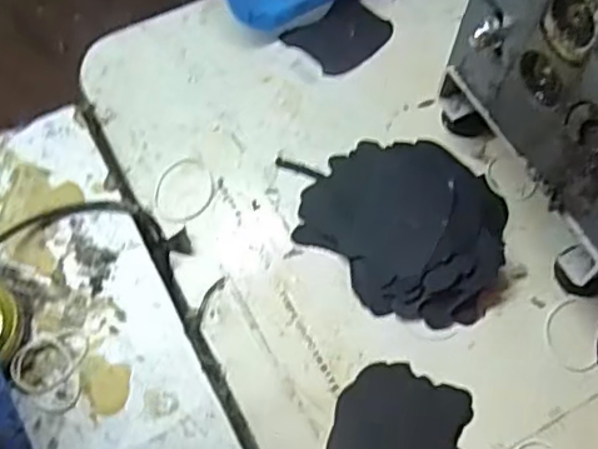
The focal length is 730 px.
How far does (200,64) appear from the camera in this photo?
655 mm

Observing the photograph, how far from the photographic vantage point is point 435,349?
547 mm

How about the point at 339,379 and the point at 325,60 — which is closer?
the point at 339,379

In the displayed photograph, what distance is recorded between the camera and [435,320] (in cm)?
55.2

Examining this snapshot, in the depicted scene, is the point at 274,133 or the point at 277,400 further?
the point at 274,133

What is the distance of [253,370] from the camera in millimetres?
541

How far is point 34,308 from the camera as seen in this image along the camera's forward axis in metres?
0.538

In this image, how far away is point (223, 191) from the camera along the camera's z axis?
60.2 cm

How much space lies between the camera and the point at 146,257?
55.8 cm

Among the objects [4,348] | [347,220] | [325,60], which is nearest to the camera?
[4,348]

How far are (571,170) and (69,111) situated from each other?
39.9 centimetres

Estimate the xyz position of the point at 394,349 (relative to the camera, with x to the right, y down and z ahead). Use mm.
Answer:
(72, 94, 547)

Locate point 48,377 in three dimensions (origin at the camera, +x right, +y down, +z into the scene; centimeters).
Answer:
(-17.6, 10.7, 51.9)

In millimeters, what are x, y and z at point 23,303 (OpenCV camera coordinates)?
(-200, 57, 537)

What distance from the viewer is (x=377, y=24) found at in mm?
682

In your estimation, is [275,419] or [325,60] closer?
[275,419]

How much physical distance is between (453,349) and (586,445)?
11.3cm

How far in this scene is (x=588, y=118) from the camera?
44.5 cm

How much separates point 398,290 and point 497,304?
0.082 metres

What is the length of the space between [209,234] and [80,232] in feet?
0.323

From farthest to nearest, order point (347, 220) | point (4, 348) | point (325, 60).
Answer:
point (325, 60)
point (347, 220)
point (4, 348)

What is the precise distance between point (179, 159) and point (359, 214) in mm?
161

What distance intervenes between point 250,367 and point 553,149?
0.267 metres
